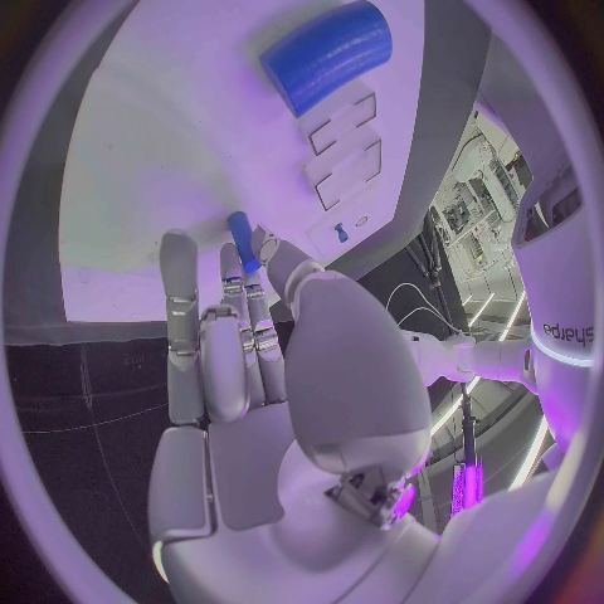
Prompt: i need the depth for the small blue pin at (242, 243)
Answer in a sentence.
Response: The range from the camera to the small blue pin at (242, 243) is 12.3 cm.

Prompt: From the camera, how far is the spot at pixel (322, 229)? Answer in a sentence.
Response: Measured from the camera, the spot at pixel (322, 229) is 22.2 cm away.

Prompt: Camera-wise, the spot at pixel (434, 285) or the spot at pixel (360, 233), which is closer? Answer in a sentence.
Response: Comparing the spot at pixel (434, 285) with the spot at pixel (360, 233), the nearer to the camera is the spot at pixel (360, 233).

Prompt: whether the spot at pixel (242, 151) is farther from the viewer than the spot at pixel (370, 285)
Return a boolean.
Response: false

